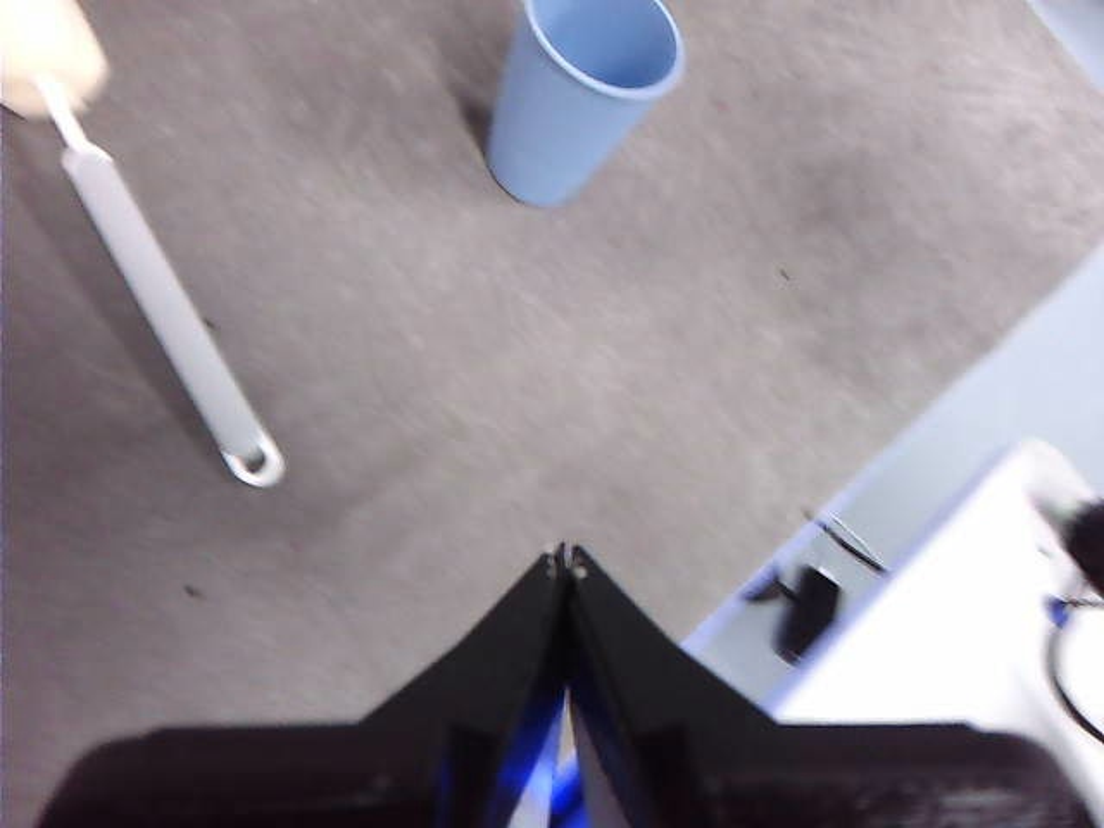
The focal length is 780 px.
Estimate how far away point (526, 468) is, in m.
0.40
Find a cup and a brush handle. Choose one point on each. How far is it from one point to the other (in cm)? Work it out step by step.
Cup: pixel (545, 104), depth ≈ 38.8 cm
Brush handle: pixel (247, 447), depth ≈ 34.1 cm
Gap across the image ≈ 21.1 cm
Depth gap = 38.8 - 34.1 = 4.7 cm
Straight-line distance = sqrt(gap across the image^2 + depth gap^2) = sqrt(21.1^2 + 4.7^2) = 21.6 cm
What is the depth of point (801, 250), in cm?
53.6
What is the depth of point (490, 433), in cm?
39.9
